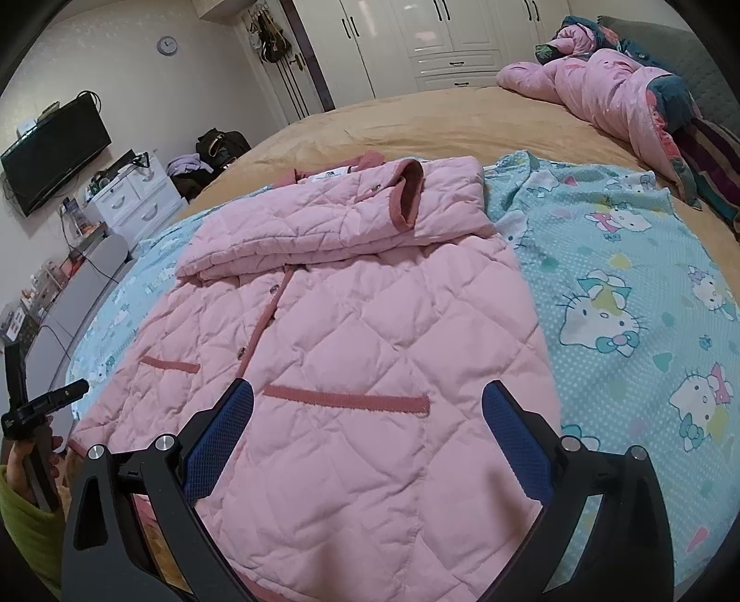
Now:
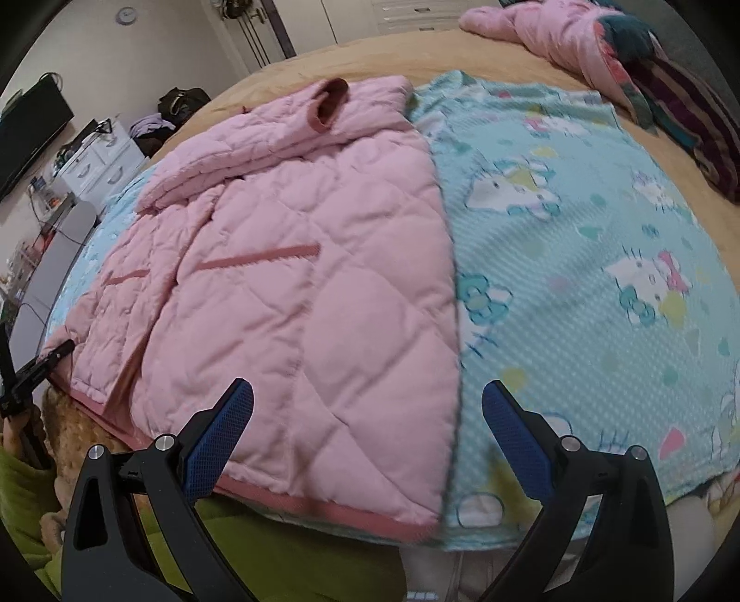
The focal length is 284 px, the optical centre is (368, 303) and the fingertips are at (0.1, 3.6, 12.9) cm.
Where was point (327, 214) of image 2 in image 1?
[433, 358]
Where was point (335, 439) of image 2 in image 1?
[452, 593]
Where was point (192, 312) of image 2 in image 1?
[273, 451]
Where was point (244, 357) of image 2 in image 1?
[357, 525]
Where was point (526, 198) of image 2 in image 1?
[610, 327]
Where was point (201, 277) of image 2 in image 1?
[279, 409]
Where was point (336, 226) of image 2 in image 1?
[449, 381]
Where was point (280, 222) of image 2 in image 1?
[373, 357]
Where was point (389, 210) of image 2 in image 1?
[503, 366]
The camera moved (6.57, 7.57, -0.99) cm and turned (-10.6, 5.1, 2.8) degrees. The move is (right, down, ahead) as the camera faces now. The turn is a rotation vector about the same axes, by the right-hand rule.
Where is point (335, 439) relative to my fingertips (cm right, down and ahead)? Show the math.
In image 1: (452, 593)
Lens distortion: too large to triangulate
Depth ≈ 13.7 cm
Right of the camera ≈ -1.8 cm
Down from the camera ≈ 7.1 cm
From the fingertips = (right, down, depth) − fingertips = (-1.8, 7.1, 13.7) − (0.1, 3.6, 12.9) = (-1.9, 3.5, 0.8) cm
Between the fingers? no
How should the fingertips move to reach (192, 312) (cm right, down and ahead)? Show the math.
In image 1: (273, 451)
Lens distortion: too large to triangulate
Depth ≈ 21.2 cm
Right of the camera ≈ -15.3 cm
Down from the camera ≈ 0.7 cm
From the fingertips = (right, down, depth) − fingertips = (-15.3, 0.7, 21.2) − (0.1, 3.6, 12.9) = (-15.4, -2.9, 8.3) cm
Between the fingers? no
